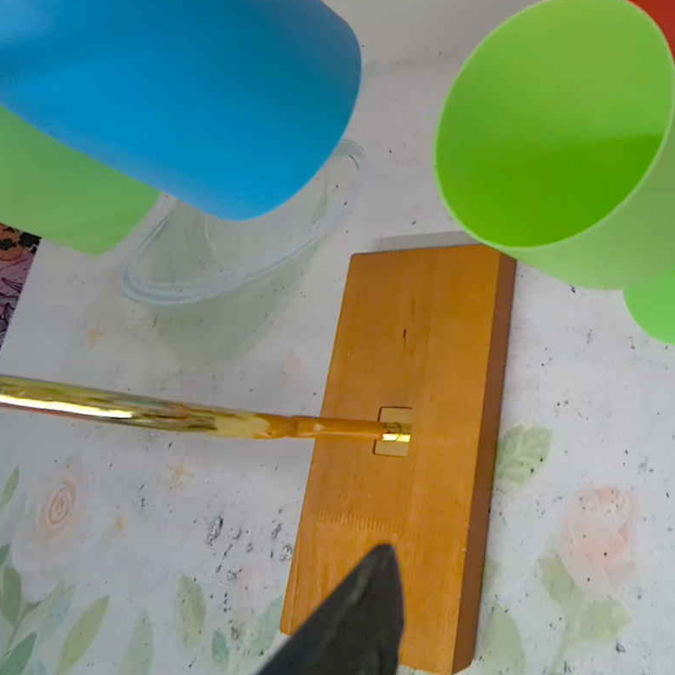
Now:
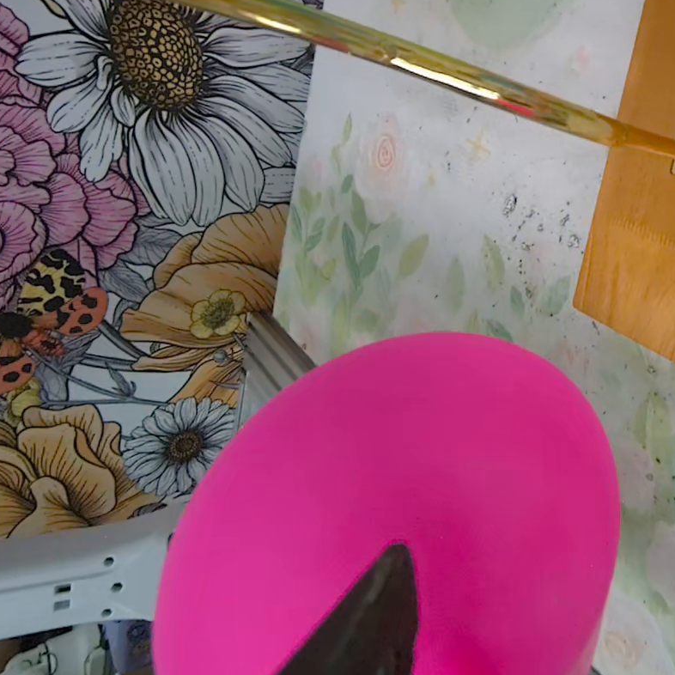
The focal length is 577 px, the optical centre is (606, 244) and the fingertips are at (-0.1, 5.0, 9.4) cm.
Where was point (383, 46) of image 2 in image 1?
out of view
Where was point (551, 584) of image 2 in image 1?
out of view
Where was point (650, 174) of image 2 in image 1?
[354, 460]
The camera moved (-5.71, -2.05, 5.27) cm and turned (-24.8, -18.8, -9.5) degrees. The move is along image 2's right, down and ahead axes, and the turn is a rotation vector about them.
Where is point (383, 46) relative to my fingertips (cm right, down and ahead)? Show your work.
In image 1: out of view, so can't triangulate
Estimated depth ≈ 18.3 cm
Right of the camera ≈ -7.1 cm
Down from the camera ≈ -5.9 cm
Offset = (right, down, depth) − fingertips = (-7.1, -5.9, 18.3) − (-0.1, 5.0, 9.4) = (-7.0, -10.9, 8.9) cm
Would closing now pinch that exact spot? no
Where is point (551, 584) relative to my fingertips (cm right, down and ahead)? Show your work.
In image 1: out of view, so can't triangulate
Estimated depth ≈ 12.3 cm
Right of the camera ≈ -1.2 cm
Down from the camera ≈ 6.7 cm
Offset = (right, down, depth) − fingertips = (-1.2, 6.7, 12.3) − (-0.1, 5.0, 9.4) = (-1.1, 1.7, 2.9) cm
Would closing now pinch that exact spot? no
